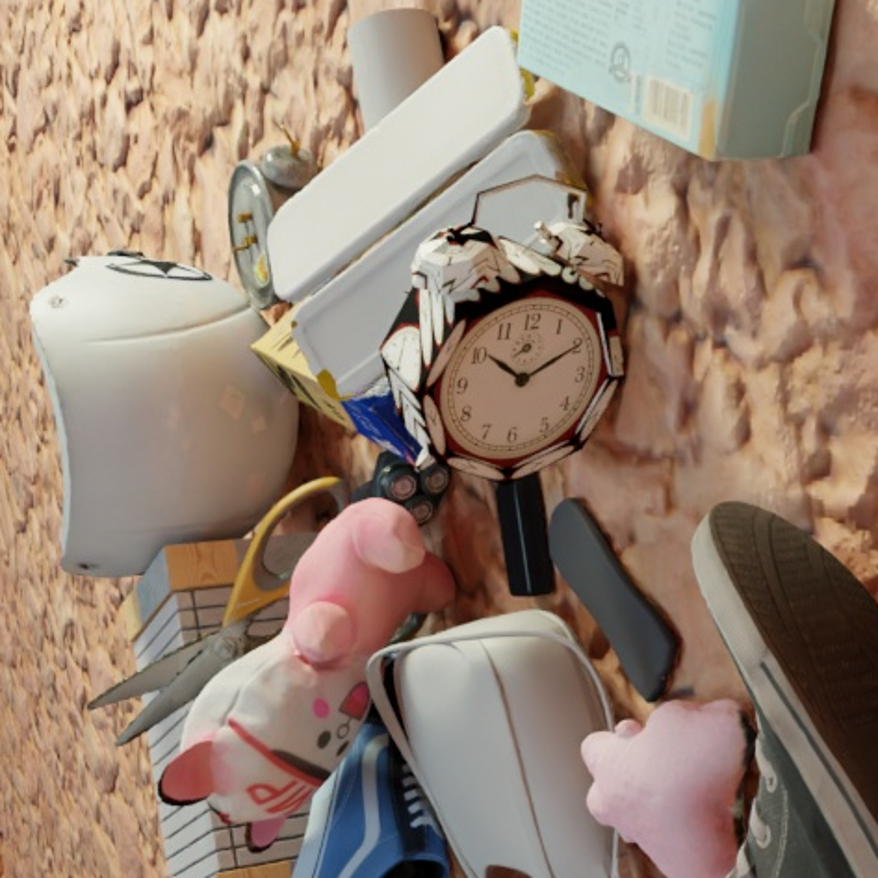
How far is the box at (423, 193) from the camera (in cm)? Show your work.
Edges: (302, 357), (557, 143)
True size parallel to the image plane ~ 17.9 cm
Apparent size = sqrt((557 - 302)**2 + (357 - 143)**2) = 333 px
Focal length ~ 1700 px
Depth = focal length * true size / apparent size = 1700 * 17.9 / 333 = 91.4 cm
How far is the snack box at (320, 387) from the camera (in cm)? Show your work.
Edges: (265, 334), (418, 453)
True size parallel to the image plane ~ 12.0 cm
Apparent size = sqrt((418 - 265)**2 + (453 - 334)**2) = 194 px
Depth = focal length * true size / apparent size = 1700 * 12.0 / 194 = 105.2 cm
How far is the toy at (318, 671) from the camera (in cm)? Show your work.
Edges: (400, 506), (178, 804)
True size parallel to the image plane ~ 21.9 cm
Apparent size = sqrt((400 - 178)**2 + (804 - 506)**2) = 372 px
Depth = focal length * true size / apparent size = 1700 * 21.9 / 372 = 100.1 cm
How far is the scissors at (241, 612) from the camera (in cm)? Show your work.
Edges: (332, 476), (115, 704)
True size parallel to the image plane ~ 19.9 cm
Apparent size = sqrt((332 - 115)**2 + (704 - 476)**2) = 315 px
Depth = focal length * true size / apparent size = 1700 * 19.9 / 315 = 107.4 cm
